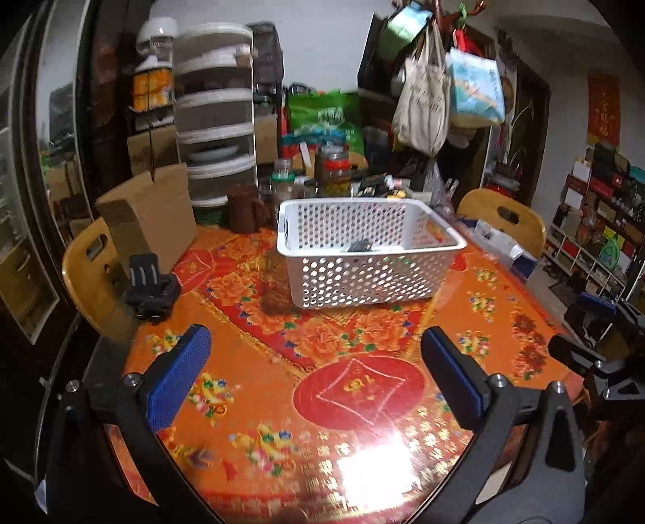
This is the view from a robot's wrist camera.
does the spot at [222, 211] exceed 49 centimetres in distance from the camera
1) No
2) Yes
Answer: 2) Yes
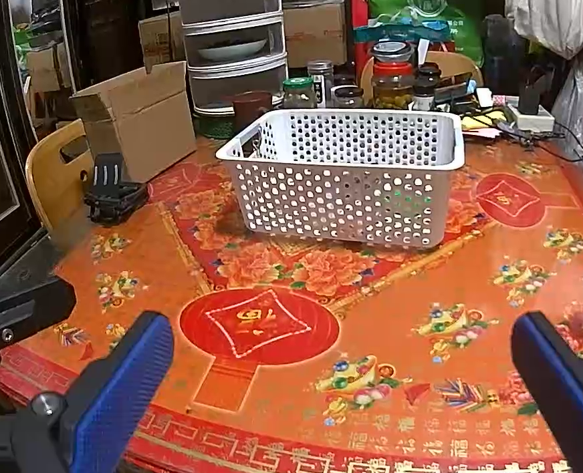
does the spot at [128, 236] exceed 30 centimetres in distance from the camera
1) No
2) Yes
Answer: 2) Yes
